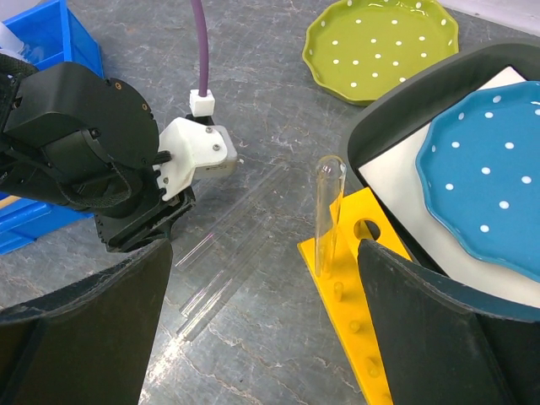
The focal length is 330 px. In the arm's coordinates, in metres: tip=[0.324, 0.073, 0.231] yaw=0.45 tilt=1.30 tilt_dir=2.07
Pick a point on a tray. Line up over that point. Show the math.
Tray: at (477, 162)
Going straight down, the gripper lands at: (302, 307)
Offset right in the picture ≈ 0.180 m
Offset up in the picture ≈ 0.124 m
Picture right, in the arm's axes = (cos(yaw), sin(yaw)) = (cos(0.45), sin(0.45)) = (0.900, 0.435)
Picture up, in the arm's axes = (-sin(yaw), cos(yaw)) = (-0.435, 0.900)
Move = offset right · picture right + offset up · picture up = 0.180 · (0.900, 0.435) + 0.124 · (-0.435, 0.900) = (0.108, 0.190) m
New position = tip + move = (0.324, 0.073) + (0.108, 0.190) = (0.432, 0.263) m
Length of the move = √(0.108² + 0.190²) = 0.219 m
Already lined up (within 0.02 m)? 0.219 ≥ 0.02, so no
